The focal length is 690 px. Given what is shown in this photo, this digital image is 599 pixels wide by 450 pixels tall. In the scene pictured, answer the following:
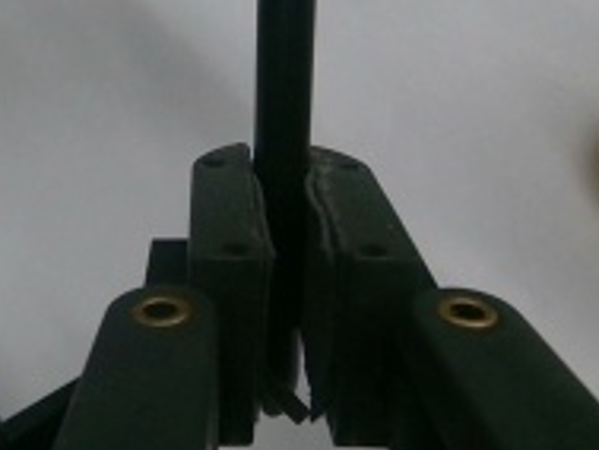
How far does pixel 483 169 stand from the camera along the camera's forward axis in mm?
204

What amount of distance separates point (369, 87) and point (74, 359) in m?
0.129

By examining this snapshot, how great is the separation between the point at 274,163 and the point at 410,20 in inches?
7.29

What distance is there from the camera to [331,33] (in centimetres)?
23.3

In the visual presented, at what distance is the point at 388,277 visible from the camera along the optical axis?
0.070 meters

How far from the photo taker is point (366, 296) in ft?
0.230

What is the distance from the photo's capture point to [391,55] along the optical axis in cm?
23.3

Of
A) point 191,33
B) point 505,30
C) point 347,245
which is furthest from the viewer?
point 505,30

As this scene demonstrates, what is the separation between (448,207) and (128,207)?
85 millimetres

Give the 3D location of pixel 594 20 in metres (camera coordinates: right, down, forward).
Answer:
(0.119, -0.083, 0.290)

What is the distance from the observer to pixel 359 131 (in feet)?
0.661

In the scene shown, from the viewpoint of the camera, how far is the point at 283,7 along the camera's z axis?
80 mm

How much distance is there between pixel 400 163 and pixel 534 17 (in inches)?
4.80

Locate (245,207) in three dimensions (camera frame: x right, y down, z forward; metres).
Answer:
(-0.006, -0.002, 0.076)

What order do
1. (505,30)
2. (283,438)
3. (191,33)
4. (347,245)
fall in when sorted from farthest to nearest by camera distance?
(505,30), (191,33), (283,438), (347,245)

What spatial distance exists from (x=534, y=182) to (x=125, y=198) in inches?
4.62

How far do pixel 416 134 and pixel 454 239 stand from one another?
0.130ft

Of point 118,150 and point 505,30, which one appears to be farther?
point 505,30

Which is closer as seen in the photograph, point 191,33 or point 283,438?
point 283,438

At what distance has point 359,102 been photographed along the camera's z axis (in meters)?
0.210

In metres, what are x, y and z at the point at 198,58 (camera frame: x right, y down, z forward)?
(-0.031, -0.051, 0.205)

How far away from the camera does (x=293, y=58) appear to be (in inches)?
3.23
